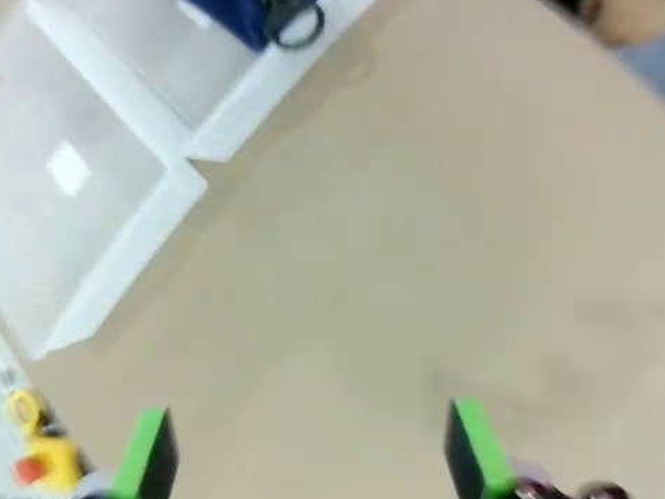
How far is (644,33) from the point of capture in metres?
0.368

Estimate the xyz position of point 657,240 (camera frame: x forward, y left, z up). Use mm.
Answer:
(323, -237, 9)

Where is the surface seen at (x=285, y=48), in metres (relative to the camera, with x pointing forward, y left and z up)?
(0.324, 0.030, 0.134)

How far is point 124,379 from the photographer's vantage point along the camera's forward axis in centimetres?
44.0

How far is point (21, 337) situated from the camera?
0.380m

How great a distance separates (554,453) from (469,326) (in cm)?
11.8

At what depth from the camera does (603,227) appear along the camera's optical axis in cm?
33.5

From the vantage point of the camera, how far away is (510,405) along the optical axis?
348 millimetres

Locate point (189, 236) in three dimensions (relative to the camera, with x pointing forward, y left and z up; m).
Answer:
(0.425, 0.121, 0.012)

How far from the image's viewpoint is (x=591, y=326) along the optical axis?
13.18 inches

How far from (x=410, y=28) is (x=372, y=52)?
0.036 m

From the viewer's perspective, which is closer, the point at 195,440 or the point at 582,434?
the point at 582,434

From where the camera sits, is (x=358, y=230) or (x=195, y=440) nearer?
(x=358, y=230)

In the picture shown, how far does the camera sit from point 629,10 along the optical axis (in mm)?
356

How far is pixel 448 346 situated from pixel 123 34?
0.419m

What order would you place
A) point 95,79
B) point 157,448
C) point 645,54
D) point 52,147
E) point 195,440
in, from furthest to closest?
point 645,54 → point 52,147 → point 195,440 → point 95,79 → point 157,448

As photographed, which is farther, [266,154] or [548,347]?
[266,154]

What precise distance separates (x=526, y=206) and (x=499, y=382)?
128mm

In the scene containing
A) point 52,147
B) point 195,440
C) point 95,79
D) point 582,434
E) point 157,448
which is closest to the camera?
point 157,448

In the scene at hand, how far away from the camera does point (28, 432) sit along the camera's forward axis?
59.5 centimetres

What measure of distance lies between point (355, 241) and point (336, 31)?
16.6cm

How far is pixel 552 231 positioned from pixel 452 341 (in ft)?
0.354

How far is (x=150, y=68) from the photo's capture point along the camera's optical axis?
44.1 cm
